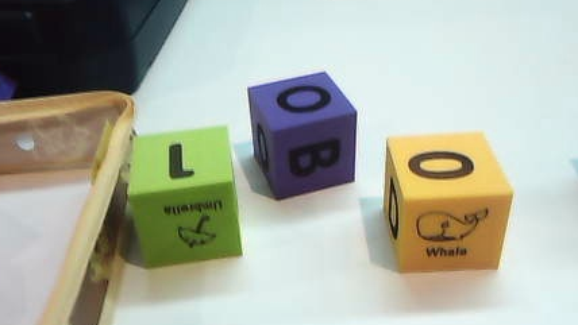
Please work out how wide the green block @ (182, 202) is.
4.9 cm.
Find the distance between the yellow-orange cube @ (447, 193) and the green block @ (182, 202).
12.5 cm.
